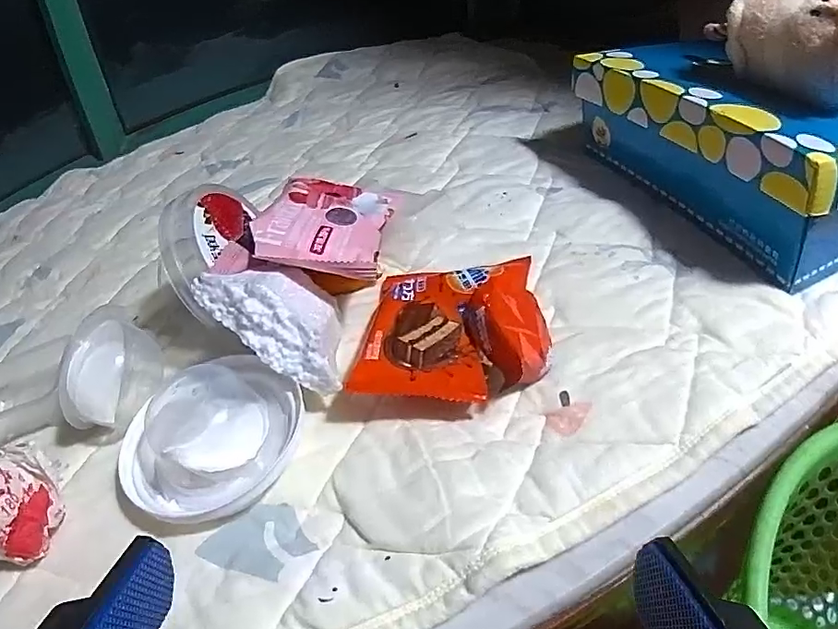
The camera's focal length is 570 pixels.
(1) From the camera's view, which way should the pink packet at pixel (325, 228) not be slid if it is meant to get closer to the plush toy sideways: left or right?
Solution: Left.
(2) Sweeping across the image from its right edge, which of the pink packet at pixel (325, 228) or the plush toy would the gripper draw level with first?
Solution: The plush toy.
